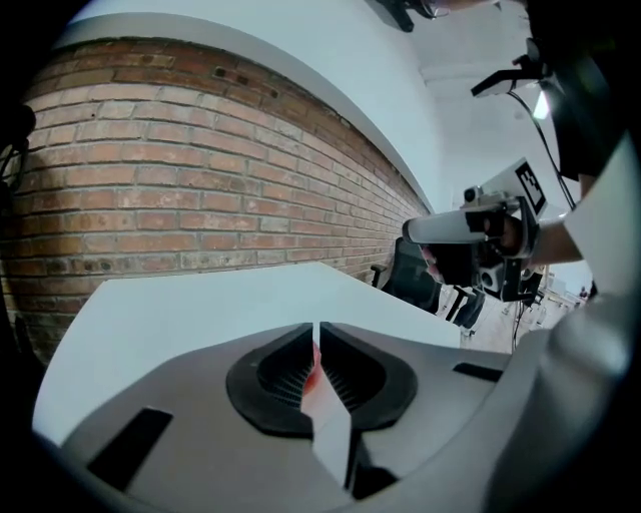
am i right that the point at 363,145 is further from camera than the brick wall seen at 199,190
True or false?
True
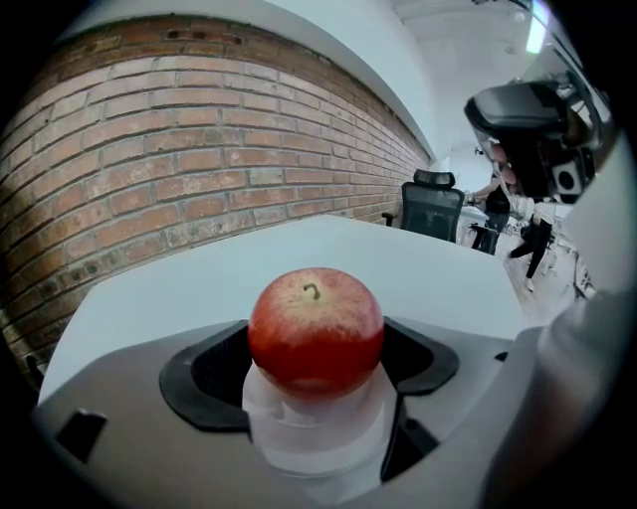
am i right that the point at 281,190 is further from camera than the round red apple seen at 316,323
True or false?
True
